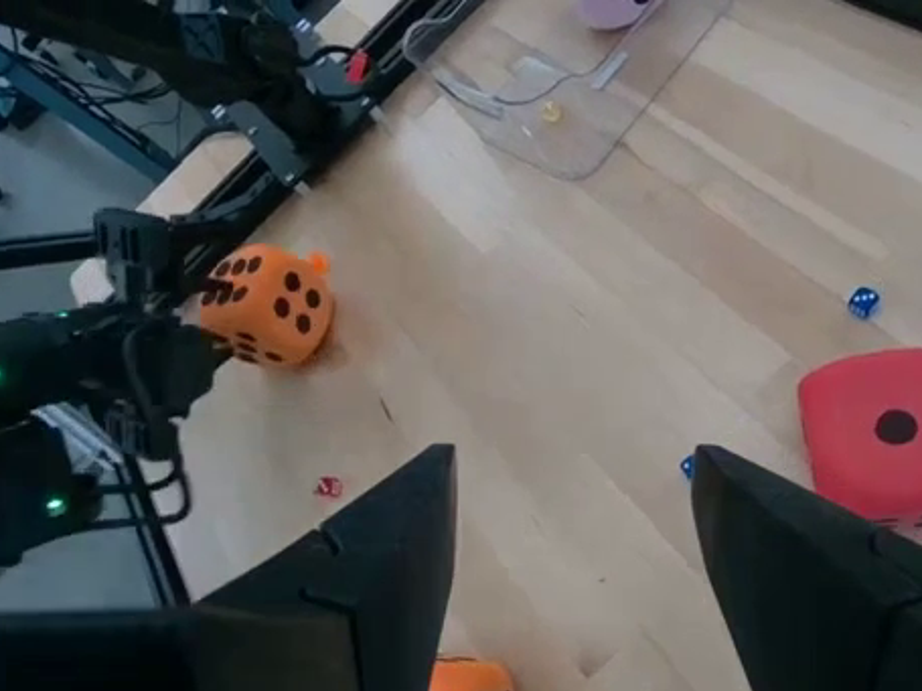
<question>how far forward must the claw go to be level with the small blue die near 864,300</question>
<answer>29.9 centimeters</answer>
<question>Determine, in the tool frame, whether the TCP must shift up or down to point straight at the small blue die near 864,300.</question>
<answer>Down</answer>
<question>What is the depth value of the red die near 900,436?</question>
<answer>30.9 centimeters</answer>
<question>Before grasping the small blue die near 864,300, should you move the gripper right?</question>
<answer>Yes</answer>
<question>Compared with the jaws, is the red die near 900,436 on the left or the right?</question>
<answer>Right</answer>
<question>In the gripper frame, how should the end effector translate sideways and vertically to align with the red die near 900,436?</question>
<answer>16.8 centimeters right / 8.6 centimeters down</answer>
